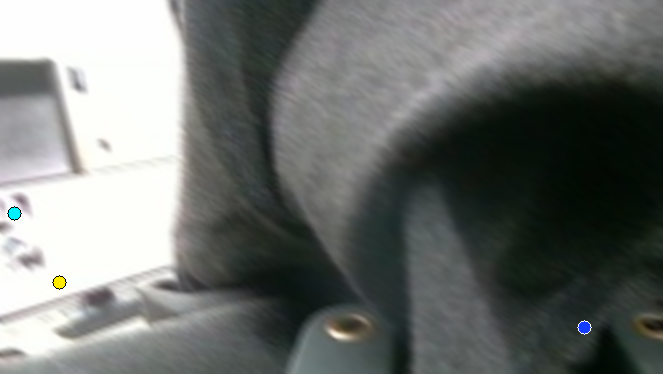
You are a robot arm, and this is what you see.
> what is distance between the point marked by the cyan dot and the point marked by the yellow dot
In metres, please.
0.22 m
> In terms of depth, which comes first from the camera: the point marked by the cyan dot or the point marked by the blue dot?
the point marked by the blue dot
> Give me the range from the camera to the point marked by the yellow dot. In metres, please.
1.72 m
